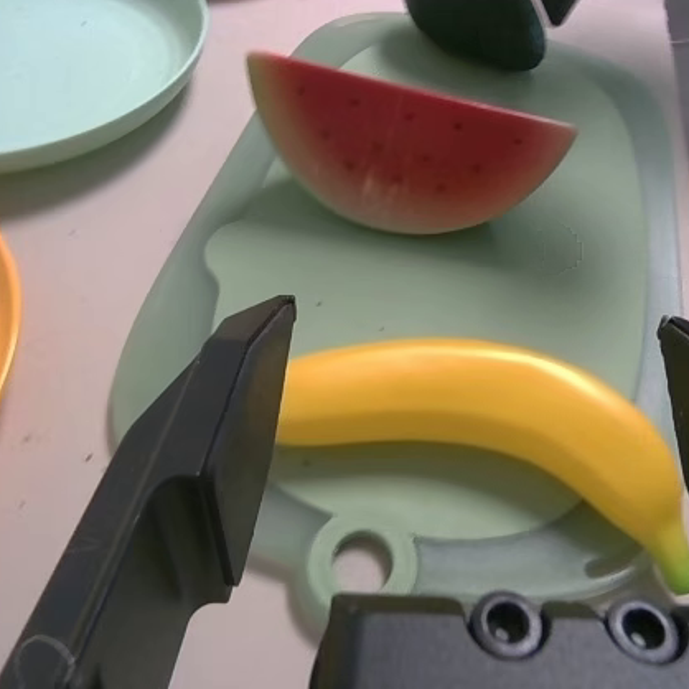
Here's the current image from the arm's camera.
Input: For this image, determine the depth of the banana. [inches]
Output: Roughly 8.2 inches.
Input: Estimate the true distance between the dark green avocado seen at column 465, row 4 and the banana seen at column 513, row 401. [inches]
Output: Roughly 9.5 inches.
Input: Need to know how long the watermelon wedge is before moving on. [inches]
Output: Roughly 4.3 inches.
Input: Could a parallel gripper set to 1 inch close around the watermelon wedge? Return a boolean.
Output: False
Input: Could you estimate how far the dark green avocado is from the camera? [inches]
Output: Roughly 13.9 inches.
Input: How far away does the watermelon wedge sit from the point where this was shot? [inches]
Output: Roughly 10.3 inches.
